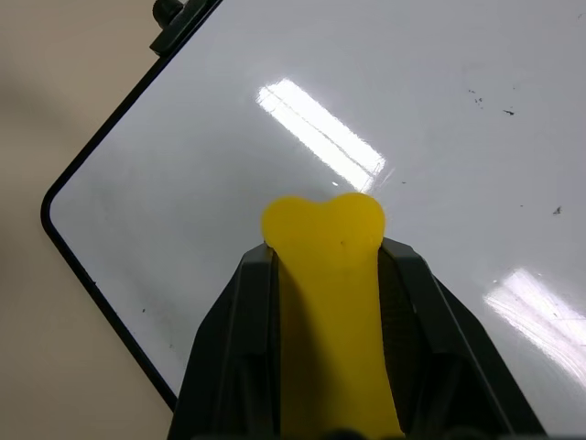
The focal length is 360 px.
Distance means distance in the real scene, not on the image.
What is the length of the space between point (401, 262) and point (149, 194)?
98 mm

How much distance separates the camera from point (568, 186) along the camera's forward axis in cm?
11.0

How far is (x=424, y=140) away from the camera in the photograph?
4.90 inches

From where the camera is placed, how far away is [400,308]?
0.239 ft

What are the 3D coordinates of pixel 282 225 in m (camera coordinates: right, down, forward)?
(-0.002, 0.002, 0.092)

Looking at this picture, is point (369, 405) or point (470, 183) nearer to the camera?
point (369, 405)

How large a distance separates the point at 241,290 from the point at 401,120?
0.289ft

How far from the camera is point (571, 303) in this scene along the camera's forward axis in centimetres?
10.4

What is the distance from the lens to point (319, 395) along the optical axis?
0.085 meters

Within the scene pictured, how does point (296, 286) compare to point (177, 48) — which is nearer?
point (296, 286)

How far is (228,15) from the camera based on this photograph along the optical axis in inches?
5.42

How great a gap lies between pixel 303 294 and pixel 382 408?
3.2cm

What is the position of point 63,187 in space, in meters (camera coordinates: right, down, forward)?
(-0.090, -0.013, 0.143)

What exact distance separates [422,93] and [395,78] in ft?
0.038

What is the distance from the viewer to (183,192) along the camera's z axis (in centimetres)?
13.4

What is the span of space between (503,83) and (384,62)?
0.134 feet

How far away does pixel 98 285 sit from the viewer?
0.135m

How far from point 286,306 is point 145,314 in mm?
68

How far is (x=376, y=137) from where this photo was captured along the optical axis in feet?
0.420

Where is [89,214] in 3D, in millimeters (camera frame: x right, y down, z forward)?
(-78, -2, 140)

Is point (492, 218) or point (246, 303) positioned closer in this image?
point (246, 303)
